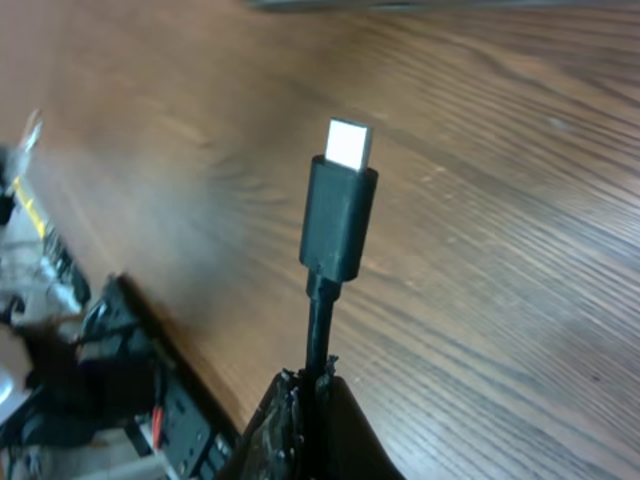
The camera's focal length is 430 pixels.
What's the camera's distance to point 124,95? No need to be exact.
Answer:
22 in
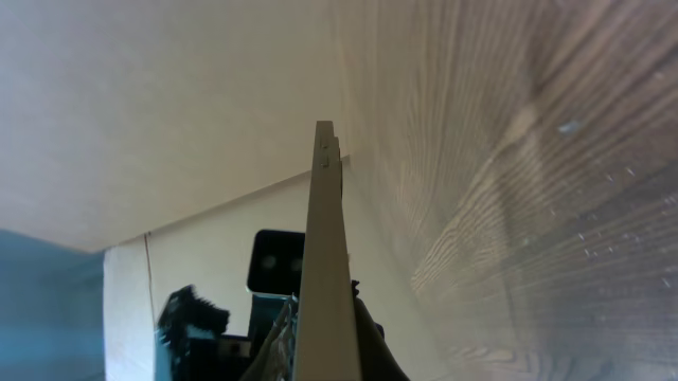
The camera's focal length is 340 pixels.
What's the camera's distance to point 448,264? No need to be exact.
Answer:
19 in
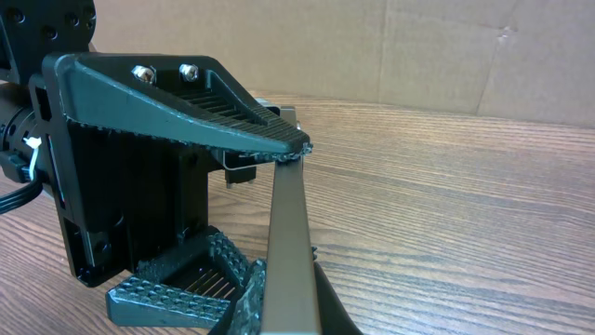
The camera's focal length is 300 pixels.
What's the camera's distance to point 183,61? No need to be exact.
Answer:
5 in
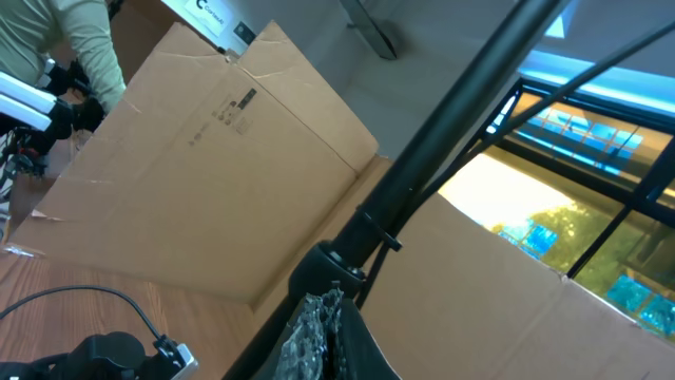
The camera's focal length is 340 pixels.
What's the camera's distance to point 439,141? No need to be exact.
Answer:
6 in
